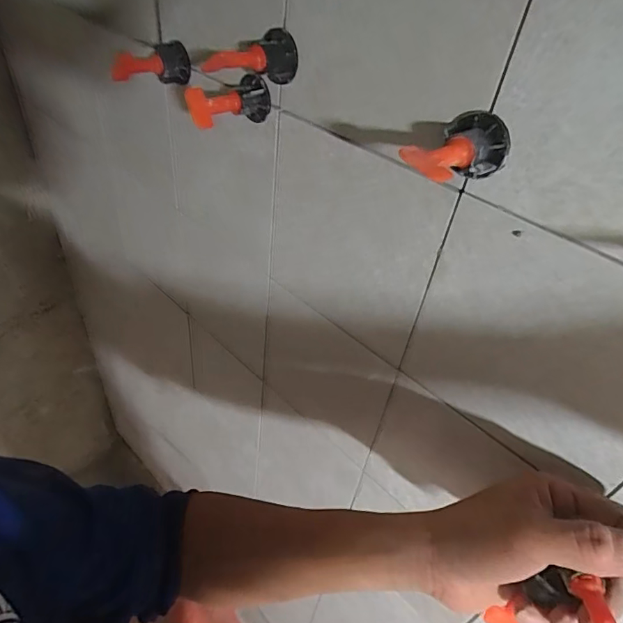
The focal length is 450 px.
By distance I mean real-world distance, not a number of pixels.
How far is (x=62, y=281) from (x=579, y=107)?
96.6cm

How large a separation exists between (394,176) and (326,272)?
11.4cm

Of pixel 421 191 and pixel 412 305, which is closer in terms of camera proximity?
pixel 421 191

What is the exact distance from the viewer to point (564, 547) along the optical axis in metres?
0.23

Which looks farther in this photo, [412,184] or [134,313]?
[134,313]

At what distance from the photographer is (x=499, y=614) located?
27.4 cm

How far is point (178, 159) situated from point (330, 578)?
0.39m

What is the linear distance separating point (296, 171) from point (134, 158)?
0.904 feet

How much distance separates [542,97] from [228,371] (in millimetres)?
457

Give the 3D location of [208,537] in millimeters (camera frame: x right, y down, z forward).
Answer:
(-76, 167, 336)

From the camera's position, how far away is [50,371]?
1.02 m

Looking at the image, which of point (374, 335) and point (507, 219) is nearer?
point (507, 219)

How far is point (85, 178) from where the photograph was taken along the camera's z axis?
0.66 meters

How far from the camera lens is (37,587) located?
279 millimetres

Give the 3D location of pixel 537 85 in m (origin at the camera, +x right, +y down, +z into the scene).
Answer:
(0.100, -0.100, 0.201)

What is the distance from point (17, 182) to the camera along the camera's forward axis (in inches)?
29.67

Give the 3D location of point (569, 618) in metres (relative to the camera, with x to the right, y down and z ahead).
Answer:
(0.134, 0.159, 0.236)

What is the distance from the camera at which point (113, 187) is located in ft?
1.99

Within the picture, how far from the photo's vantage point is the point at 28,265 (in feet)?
2.86

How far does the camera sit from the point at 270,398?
0.53 meters

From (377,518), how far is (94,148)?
557mm

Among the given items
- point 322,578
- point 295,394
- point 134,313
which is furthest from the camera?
point 134,313

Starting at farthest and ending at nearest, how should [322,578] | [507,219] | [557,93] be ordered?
[322,578] > [507,219] > [557,93]
